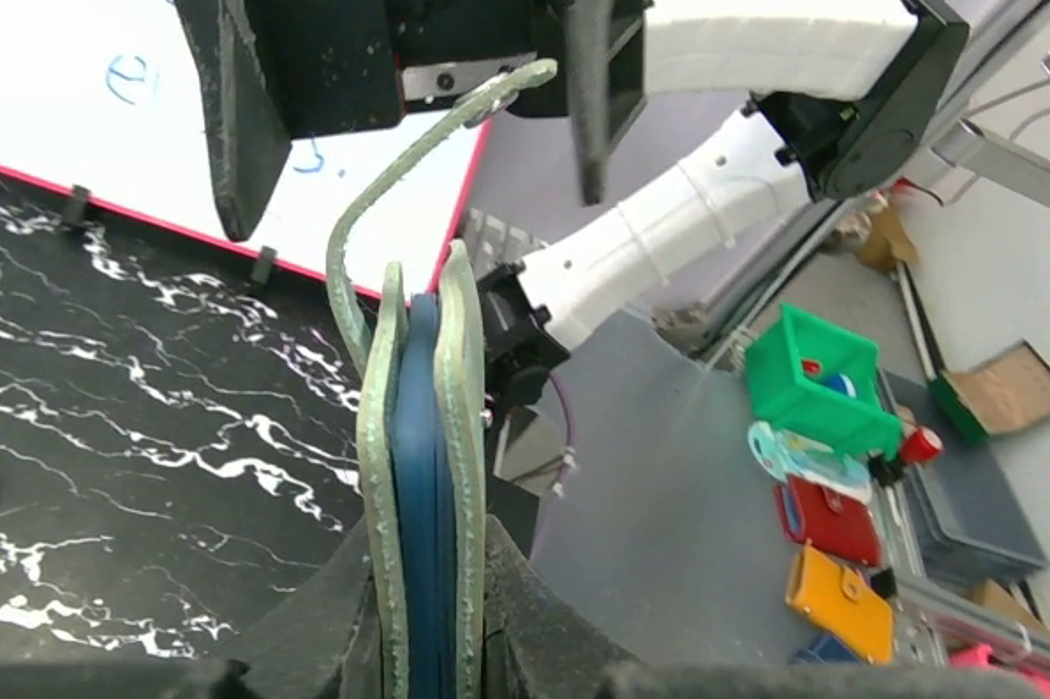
(1) How wide do my fingers need to spread to hold the card holder at (830, 595), in m?
Solution: About 0.113 metres.
